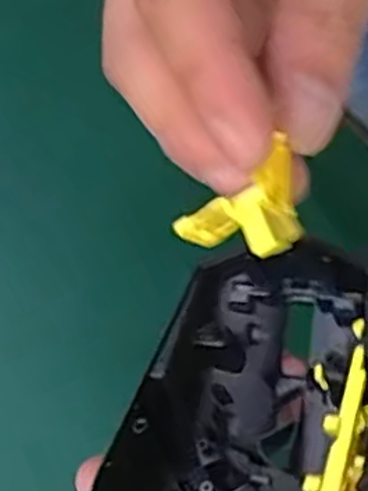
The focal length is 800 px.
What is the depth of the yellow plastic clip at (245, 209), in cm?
19.9
